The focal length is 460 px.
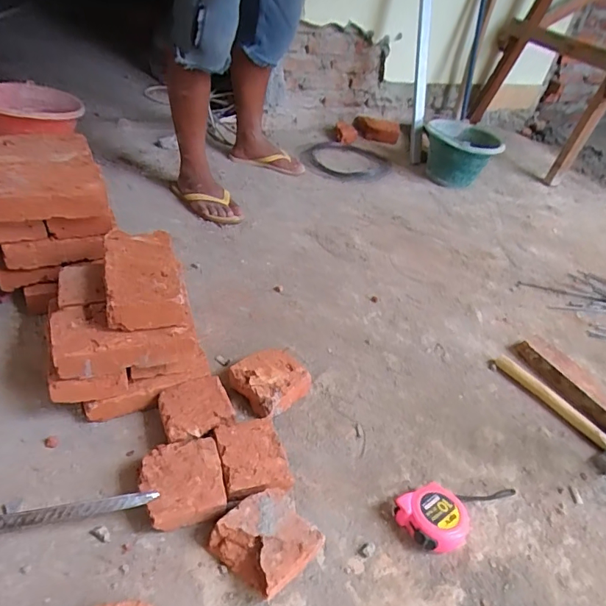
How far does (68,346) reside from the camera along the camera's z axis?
623 millimetres

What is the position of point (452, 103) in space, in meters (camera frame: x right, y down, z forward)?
(0.539, -0.719, 1.666)

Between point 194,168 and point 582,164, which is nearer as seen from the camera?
point 194,168

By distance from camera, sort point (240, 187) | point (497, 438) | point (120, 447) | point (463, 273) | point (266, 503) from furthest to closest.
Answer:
point (240, 187) → point (463, 273) → point (497, 438) → point (120, 447) → point (266, 503)

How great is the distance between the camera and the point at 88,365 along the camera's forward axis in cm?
63.1

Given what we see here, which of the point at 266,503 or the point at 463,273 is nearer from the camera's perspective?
the point at 266,503

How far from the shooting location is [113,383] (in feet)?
2.193

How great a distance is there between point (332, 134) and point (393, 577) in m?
1.279

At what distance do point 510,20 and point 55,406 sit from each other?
159.9 centimetres

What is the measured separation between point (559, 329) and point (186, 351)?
30.93 inches

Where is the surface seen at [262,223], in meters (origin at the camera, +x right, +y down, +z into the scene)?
(-0.100, -0.199, 1.156)

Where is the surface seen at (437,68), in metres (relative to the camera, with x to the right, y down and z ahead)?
(0.434, -0.758, 1.497)

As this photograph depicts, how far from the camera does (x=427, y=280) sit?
3.527 ft

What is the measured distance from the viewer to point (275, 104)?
1424 mm

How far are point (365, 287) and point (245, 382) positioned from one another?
388mm

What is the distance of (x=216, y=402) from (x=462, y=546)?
40.2cm

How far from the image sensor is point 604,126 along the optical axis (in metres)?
1.955

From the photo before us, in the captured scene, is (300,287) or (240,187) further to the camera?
(240,187)

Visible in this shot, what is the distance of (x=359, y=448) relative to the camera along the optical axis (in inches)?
29.31

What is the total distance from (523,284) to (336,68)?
0.818 metres

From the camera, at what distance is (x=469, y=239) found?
1.215m

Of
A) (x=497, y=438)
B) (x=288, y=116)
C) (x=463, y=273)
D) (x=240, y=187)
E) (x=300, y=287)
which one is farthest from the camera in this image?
(x=288, y=116)

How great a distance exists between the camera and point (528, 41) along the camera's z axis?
4.915ft
